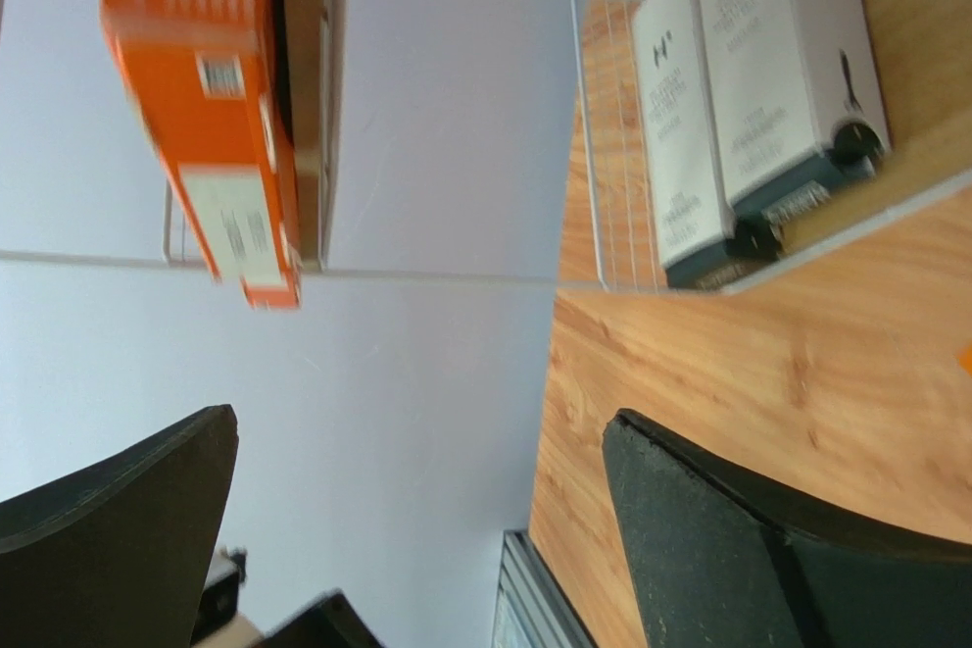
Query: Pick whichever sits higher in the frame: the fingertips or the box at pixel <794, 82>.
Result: The box at pixel <794, 82>.
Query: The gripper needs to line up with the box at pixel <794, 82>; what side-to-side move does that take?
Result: Right: 15.6 centimeters.
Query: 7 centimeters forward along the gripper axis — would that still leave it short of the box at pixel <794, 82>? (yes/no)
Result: Yes.
